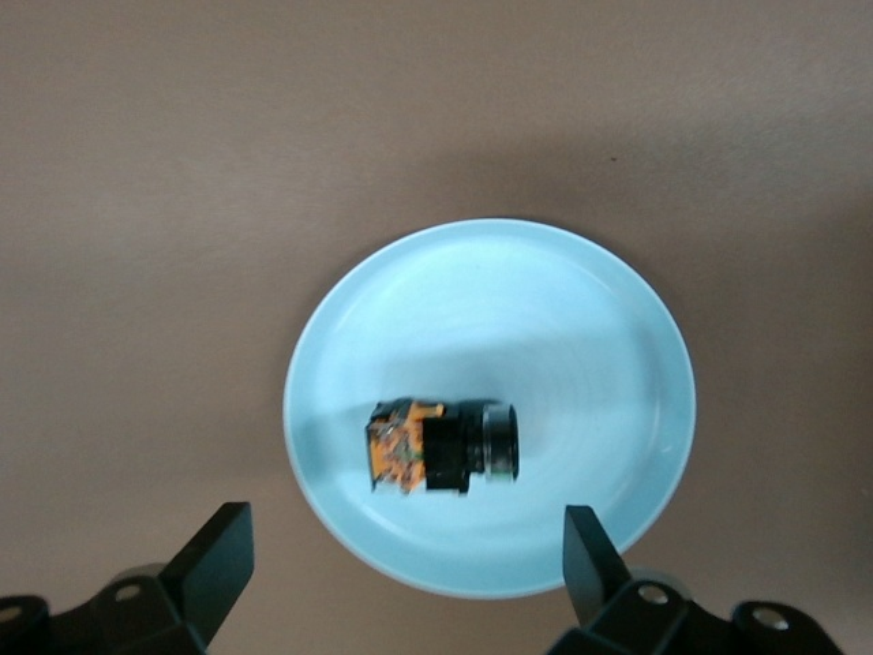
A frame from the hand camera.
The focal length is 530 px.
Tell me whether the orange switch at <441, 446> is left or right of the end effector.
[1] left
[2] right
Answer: 2
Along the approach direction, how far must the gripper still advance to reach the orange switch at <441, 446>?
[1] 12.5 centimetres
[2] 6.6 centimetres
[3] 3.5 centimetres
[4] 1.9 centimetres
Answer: 2
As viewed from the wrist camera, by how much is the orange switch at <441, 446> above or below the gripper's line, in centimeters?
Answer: Up 0.7 centimetres
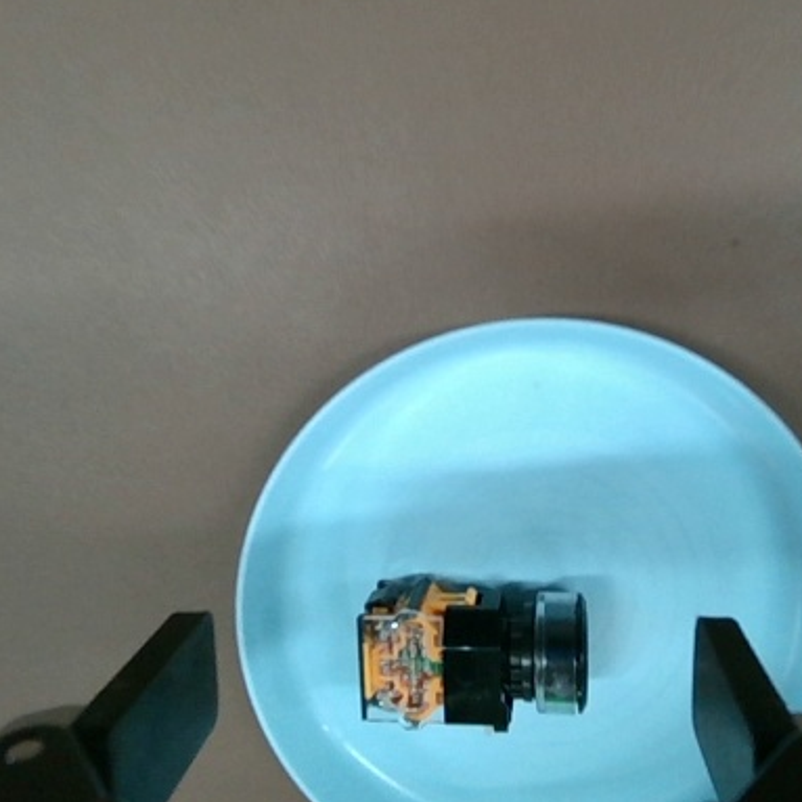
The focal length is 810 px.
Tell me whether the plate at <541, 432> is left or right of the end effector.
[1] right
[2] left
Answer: 1
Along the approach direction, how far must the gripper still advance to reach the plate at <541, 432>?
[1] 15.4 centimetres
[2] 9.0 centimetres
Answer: 2
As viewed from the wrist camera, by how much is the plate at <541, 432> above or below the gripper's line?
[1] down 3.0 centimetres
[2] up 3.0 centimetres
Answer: 2
